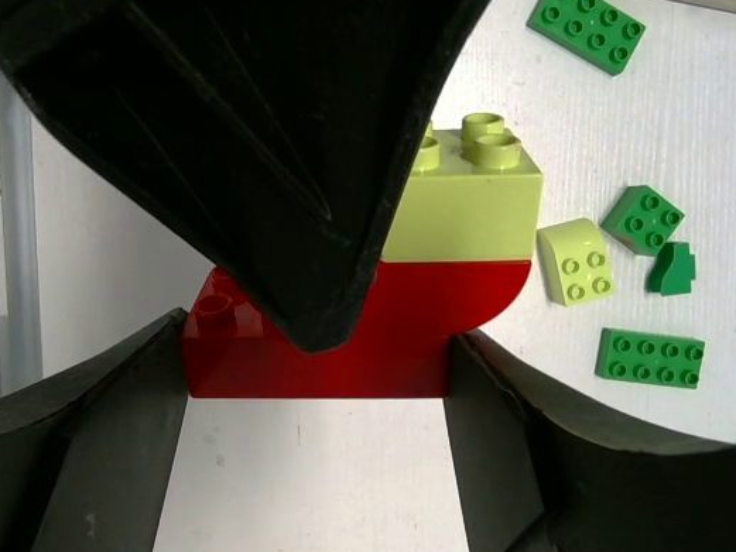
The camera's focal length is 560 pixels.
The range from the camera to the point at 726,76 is 35.4 centimeters.
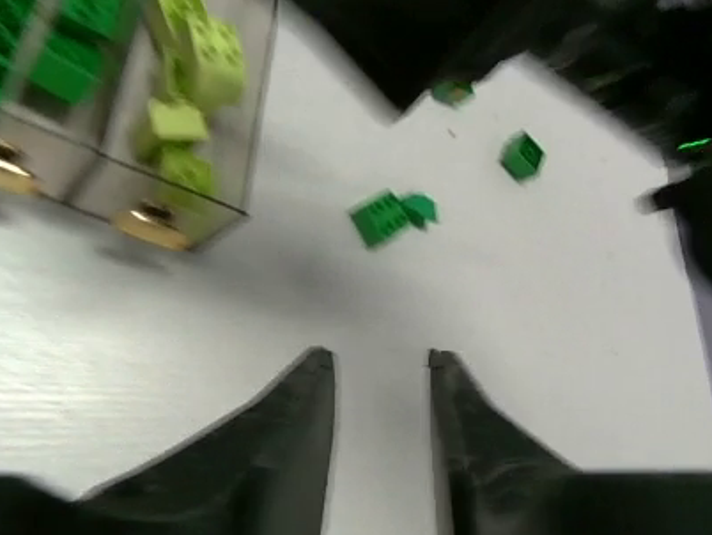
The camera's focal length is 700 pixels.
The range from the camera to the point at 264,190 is 47.5 centimeters.
